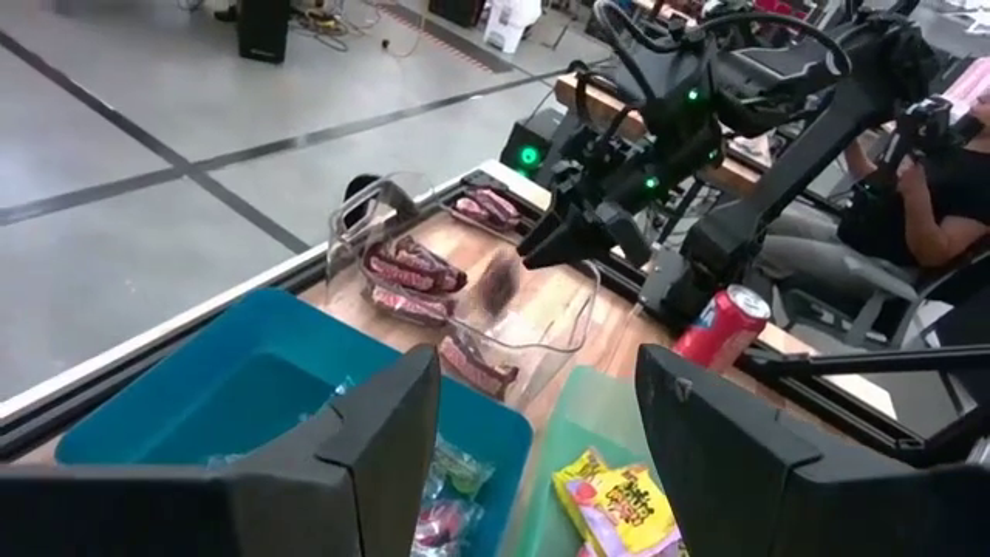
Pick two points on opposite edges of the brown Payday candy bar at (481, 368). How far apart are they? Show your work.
Actual span ~ 8.1 cm
Opposite edges: (440, 342), (508, 385)
Span in the image = sqrt((508 - 440)**2 + (385 - 342)**2) = 80 px
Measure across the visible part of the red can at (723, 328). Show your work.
Actual span ~ 6.3 cm
Opposite edges: (703, 312), (746, 347)
Span in the image = sqrt((746 - 703)**2 + (347 - 312)**2) = 55 px
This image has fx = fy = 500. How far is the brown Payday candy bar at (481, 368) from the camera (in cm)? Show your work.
Distance from the camera = focal length * actual span / span in the image = 500 * 8.1 / 80 = 50.6 cm
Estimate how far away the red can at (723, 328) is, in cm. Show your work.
Distance from the camera = focal length * actual span / span in the image = 500 * 6.3 / 55 = 57.3 cm
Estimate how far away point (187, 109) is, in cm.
233.3
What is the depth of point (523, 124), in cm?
223.0
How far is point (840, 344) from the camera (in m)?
1.87
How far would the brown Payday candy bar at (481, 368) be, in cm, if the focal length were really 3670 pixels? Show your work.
Distance from the camera = focal length * actual span / span in the image = 3670 * 8.1 / 80 = 371.6 cm
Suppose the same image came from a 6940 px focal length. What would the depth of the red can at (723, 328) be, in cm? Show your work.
Distance from the camera = focal length * actual span / span in the image = 6940 * 6.3 / 55 = 794.9 cm
